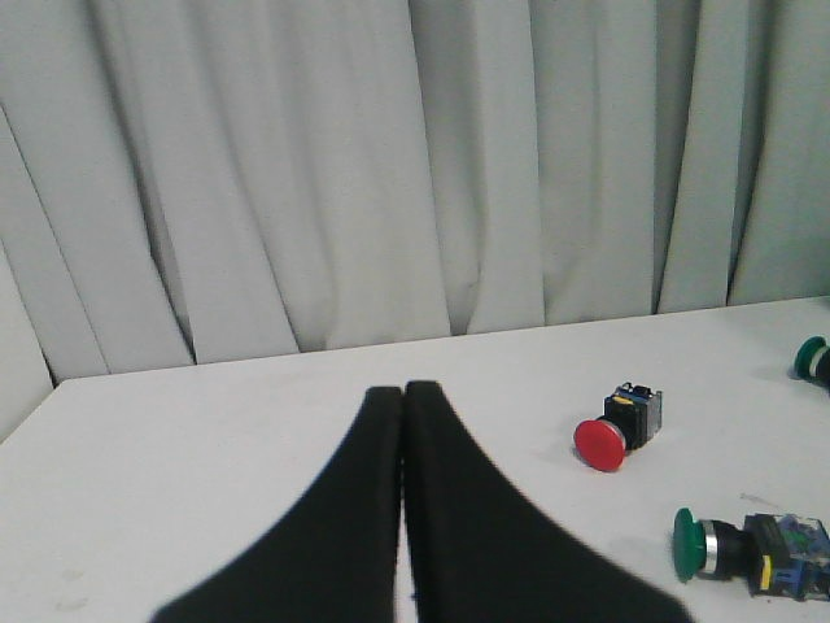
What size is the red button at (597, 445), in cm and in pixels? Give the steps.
Physical size ≈ 3.8 cm
Edges: (576, 445), (624, 445)
Size in the image = 624 − 576 = 48 px
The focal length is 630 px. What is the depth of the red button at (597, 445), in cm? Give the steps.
Distance from the camera = focal length × physical size / size in the image = 630 × 3.8 / 48 = 49.9 cm
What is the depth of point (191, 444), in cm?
58.1
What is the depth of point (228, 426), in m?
0.605
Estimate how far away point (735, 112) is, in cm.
61.5
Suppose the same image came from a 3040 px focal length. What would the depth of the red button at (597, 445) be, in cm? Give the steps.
Distance from the camera = focal length × physical size / size in the image = 3040 × 3.8 / 48 = 240.7 cm
